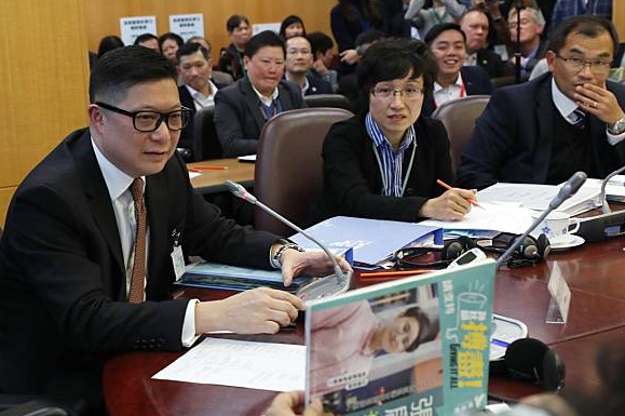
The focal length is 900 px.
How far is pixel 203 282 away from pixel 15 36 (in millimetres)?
2014

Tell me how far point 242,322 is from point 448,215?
0.95 m

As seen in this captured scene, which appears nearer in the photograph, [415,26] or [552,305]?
[552,305]

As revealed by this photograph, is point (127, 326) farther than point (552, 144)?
No

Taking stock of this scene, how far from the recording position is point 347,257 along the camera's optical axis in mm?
2067

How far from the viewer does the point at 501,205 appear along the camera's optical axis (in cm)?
254

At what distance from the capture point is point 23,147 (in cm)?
368

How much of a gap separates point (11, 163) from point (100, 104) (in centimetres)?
190

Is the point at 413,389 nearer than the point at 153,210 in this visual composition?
Yes

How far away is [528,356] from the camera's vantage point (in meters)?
1.43

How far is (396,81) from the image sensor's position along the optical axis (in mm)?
2829

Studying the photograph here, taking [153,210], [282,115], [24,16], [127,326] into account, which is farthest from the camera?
[24,16]

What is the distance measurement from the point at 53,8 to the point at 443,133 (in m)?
1.77

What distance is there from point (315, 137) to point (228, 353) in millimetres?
1425

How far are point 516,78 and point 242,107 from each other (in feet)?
6.45

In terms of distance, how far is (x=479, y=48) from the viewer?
639cm

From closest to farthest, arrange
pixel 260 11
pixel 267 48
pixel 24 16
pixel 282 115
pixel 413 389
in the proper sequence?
pixel 413 389
pixel 282 115
pixel 24 16
pixel 267 48
pixel 260 11

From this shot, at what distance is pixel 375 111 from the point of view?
113 inches

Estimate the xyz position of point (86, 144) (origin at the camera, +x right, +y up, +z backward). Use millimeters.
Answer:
(-499, 141, -1979)

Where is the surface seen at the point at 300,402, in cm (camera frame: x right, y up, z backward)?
(-2, -26, -119)

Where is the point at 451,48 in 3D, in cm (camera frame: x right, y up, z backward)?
(78, 90, -503)

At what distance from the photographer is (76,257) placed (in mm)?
1782

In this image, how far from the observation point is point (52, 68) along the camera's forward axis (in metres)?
3.72
